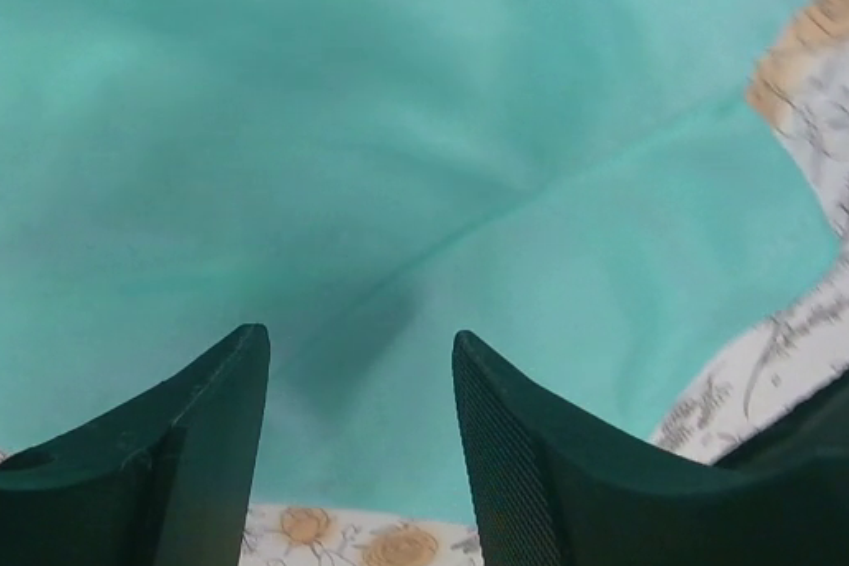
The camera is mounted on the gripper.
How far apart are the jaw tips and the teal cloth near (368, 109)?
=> 0.053 m
